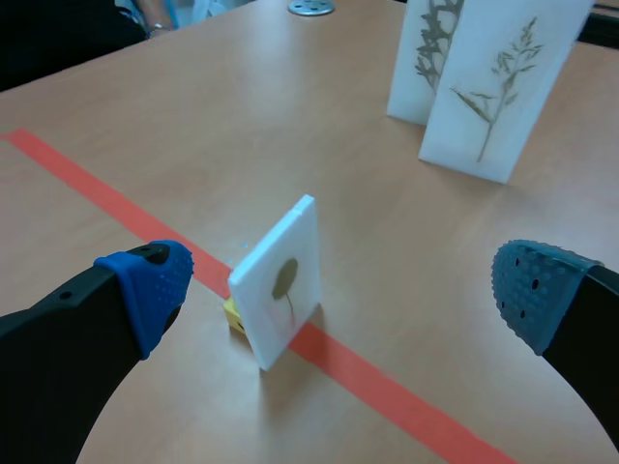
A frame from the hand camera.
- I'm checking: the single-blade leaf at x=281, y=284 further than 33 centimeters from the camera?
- No.
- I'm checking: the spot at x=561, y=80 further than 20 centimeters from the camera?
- Yes.
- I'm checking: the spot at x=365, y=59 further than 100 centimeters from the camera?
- No.
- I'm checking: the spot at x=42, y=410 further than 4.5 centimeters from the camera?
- Yes.
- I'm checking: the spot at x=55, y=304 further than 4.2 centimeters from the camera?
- Yes.
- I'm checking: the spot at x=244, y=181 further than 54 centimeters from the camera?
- No.
